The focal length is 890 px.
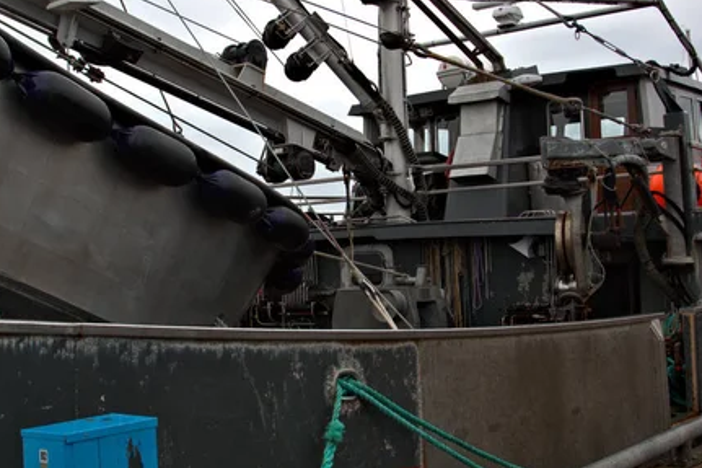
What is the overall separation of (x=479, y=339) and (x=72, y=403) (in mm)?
2339

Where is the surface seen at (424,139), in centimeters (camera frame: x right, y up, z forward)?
(95, 122, 1147)

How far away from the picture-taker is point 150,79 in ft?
22.7

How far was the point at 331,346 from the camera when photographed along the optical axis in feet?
13.3

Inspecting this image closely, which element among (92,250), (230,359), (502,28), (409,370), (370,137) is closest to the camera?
(230,359)

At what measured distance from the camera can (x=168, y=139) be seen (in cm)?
570

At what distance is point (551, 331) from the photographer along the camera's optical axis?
17.7 feet

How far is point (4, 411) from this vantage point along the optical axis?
119 inches

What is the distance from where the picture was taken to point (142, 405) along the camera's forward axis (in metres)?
3.37

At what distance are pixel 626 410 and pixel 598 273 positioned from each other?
1.53 meters

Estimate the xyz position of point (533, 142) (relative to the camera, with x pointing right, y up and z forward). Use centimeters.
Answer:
(205, 103, 1002)

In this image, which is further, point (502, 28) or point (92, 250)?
point (502, 28)

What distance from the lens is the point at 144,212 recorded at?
5818 mm

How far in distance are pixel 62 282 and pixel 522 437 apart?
2.91 metres

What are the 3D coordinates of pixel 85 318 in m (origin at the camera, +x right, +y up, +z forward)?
(-1.69, -0.54, 5.68)

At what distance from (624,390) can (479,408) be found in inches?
71.8

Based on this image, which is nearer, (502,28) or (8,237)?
(8,237)

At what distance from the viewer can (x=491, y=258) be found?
8.54 m

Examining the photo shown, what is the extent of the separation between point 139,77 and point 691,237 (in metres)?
4.83

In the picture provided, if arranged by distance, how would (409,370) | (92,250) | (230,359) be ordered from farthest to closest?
(92,250), (409,370), (230,359)

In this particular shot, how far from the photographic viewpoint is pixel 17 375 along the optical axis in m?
3.05

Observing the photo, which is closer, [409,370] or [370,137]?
[409,370]

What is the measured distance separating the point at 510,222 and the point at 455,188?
4.43ft
